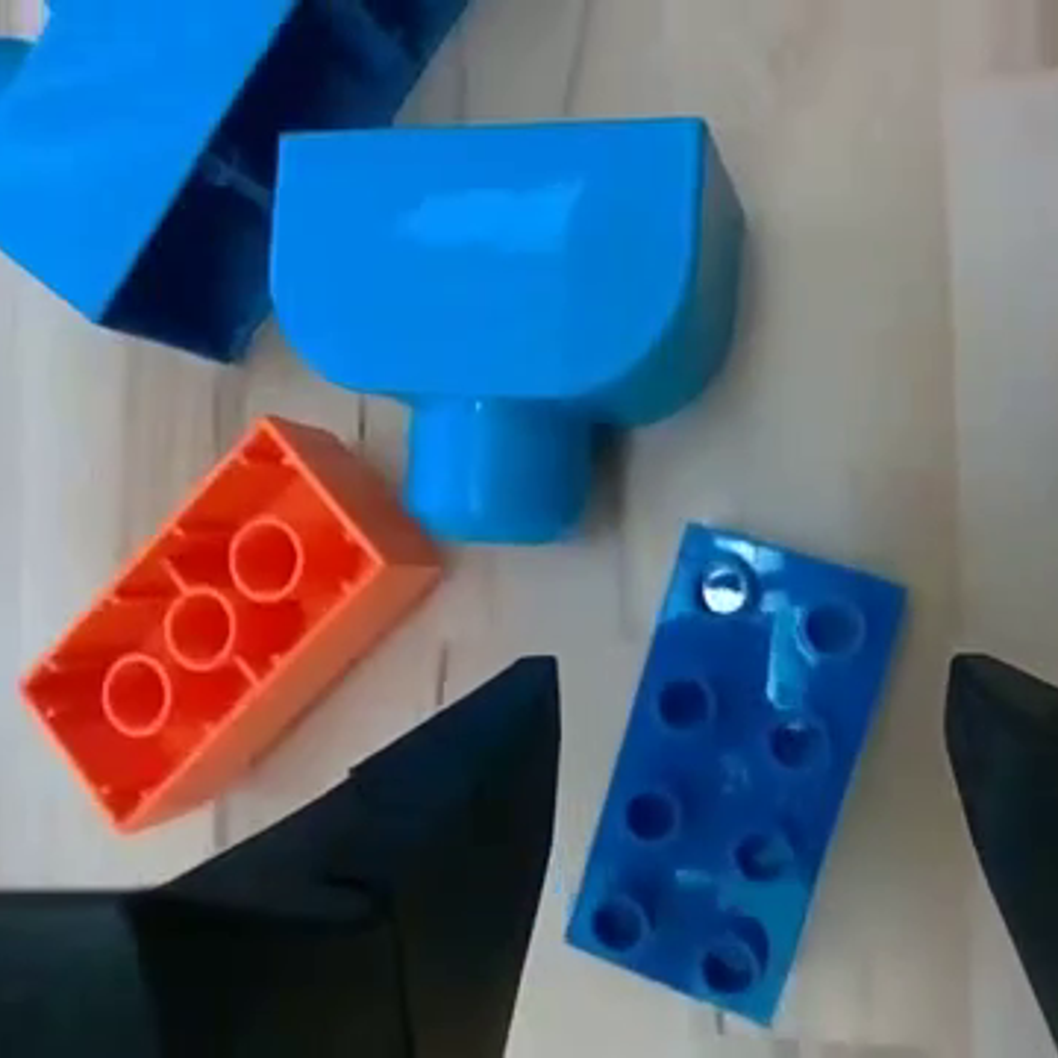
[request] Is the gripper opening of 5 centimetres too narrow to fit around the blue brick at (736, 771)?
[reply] no
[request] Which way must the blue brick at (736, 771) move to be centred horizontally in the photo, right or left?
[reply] left
